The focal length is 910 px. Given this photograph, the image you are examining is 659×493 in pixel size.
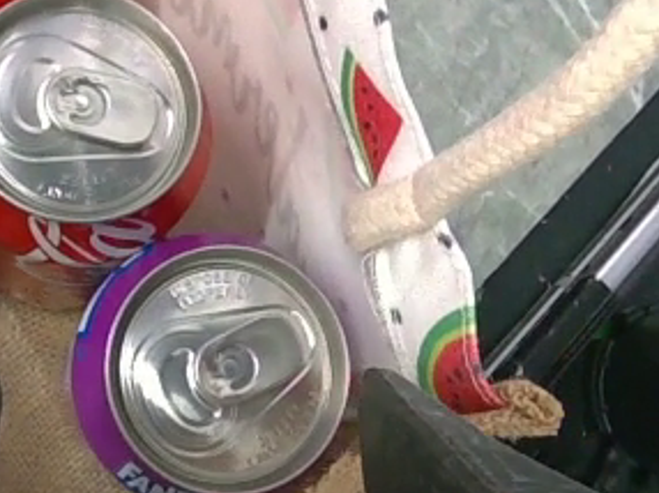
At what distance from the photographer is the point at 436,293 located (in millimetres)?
179

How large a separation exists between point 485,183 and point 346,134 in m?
0.040

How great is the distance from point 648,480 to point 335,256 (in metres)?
0.198

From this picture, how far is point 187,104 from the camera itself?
201mm

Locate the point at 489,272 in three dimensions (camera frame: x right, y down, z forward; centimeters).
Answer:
(5.8, 1.0, 35.1)

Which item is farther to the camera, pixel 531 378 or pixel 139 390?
pixel 531 378

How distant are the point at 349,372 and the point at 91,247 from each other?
63mm

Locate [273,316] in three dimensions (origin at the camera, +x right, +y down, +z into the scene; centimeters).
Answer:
(-1.3, 1.5, 19.6)

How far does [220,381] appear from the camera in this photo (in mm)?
190

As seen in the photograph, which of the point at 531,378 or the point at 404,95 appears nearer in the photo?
the point at 404,95

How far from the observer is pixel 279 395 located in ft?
0.633

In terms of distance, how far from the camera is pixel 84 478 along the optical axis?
11.09 inches

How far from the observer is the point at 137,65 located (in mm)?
198

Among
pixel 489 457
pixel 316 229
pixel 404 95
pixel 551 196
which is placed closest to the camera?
pixel 489 457

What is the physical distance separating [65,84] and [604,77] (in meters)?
0.109

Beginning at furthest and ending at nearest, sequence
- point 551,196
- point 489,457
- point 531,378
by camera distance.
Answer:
point 551,196, point 531,378, point 489,457

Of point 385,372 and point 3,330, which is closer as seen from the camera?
point 385,372

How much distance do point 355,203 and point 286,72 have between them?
0.120 feet

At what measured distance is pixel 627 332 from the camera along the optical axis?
13.40 inches

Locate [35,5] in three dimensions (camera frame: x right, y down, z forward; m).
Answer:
(-0.064, -0.053, 0.192)

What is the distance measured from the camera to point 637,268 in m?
0.371

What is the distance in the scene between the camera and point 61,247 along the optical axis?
0.634ft

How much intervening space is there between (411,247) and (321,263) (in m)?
0.031
